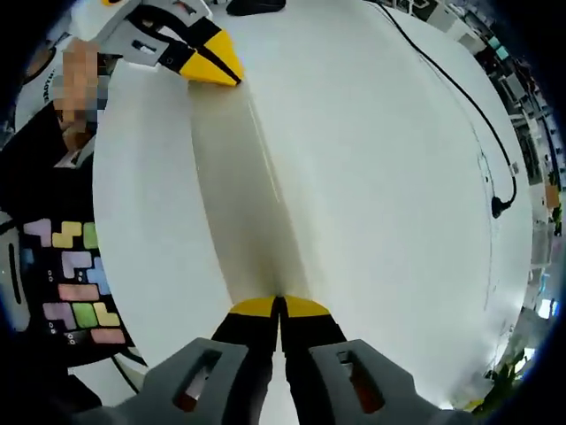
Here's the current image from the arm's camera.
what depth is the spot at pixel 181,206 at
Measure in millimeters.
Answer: 151 millimetres
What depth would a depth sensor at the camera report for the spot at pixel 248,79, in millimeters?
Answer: 157 millimetres
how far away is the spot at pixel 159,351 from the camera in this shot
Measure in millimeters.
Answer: 141 millimetres
